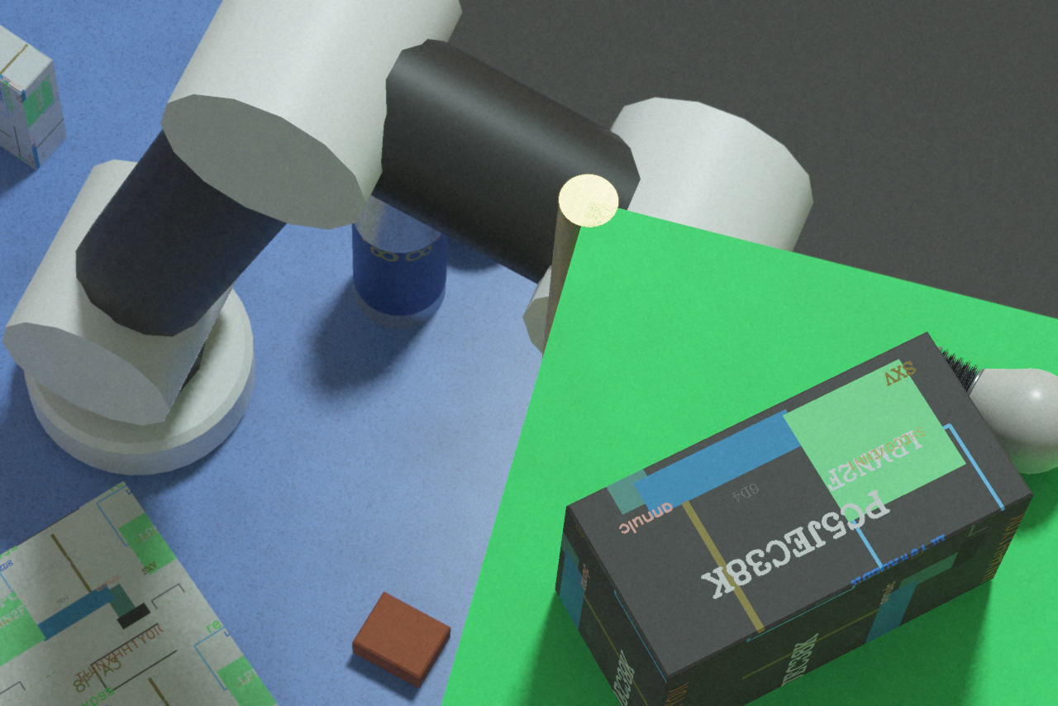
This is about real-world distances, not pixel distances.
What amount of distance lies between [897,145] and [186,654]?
1.27m

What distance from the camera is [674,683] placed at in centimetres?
93.4

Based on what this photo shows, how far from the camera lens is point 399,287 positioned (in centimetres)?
159.0

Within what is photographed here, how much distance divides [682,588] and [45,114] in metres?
0.78

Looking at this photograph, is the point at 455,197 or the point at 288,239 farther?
the point at 288,239

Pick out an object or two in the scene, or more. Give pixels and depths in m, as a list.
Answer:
- box (791, 535): 0.947 m

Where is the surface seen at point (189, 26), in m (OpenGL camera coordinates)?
(-0.186, 0.179, -1.707)

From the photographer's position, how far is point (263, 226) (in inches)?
52.90

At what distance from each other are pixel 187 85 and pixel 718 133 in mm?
212

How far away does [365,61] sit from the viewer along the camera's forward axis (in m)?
1.22

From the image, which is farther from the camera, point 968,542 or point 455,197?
point 455,197

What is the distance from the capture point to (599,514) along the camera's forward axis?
0.95 m

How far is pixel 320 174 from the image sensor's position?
1225 mm

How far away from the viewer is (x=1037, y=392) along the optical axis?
3.324 ft

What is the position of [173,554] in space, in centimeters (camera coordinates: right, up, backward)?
(-17.7, -10.0, -155.1)

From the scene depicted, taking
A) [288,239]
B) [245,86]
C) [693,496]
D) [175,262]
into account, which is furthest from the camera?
[288,239]

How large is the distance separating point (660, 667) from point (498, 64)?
1.78 metres

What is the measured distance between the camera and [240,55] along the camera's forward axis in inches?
47.70
